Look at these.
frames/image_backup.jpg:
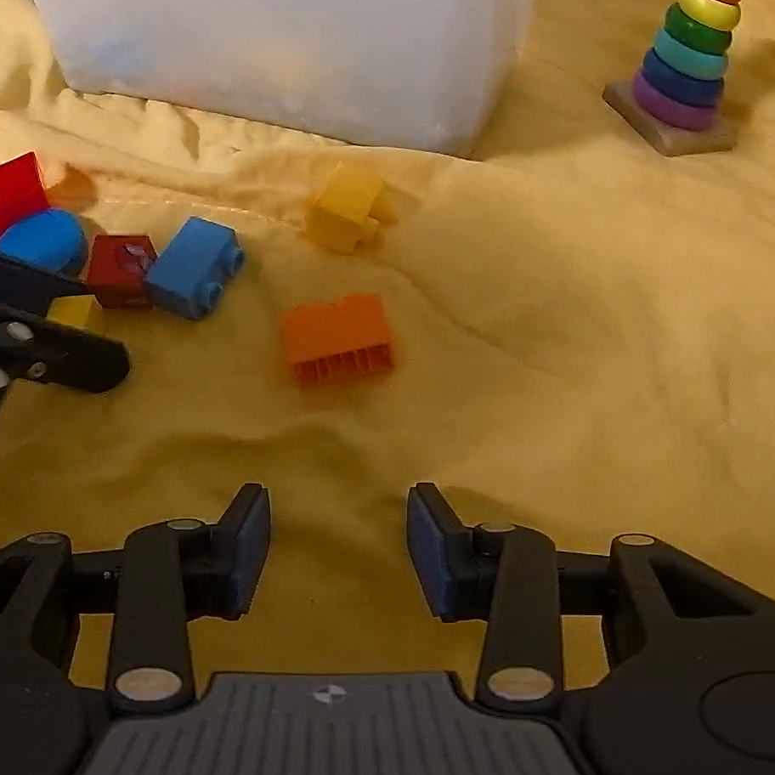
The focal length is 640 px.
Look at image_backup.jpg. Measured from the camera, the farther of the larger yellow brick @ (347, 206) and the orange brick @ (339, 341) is the larger yellow brick.
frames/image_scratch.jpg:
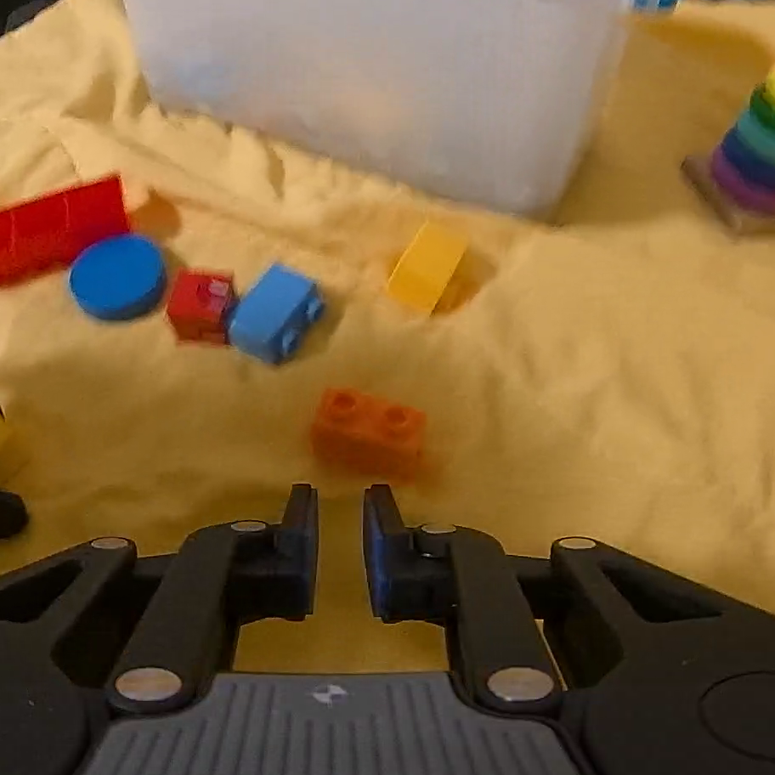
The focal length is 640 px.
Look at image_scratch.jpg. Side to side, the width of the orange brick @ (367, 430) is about 0.03 m.
